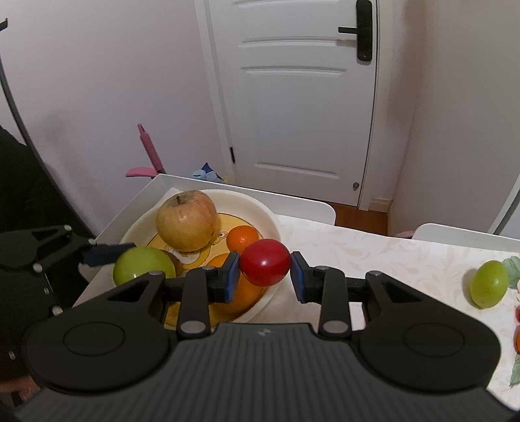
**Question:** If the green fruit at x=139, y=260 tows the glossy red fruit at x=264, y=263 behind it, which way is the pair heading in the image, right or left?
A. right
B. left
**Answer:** B.

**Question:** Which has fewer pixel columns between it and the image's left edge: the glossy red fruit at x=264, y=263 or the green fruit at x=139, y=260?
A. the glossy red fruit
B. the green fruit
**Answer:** B.

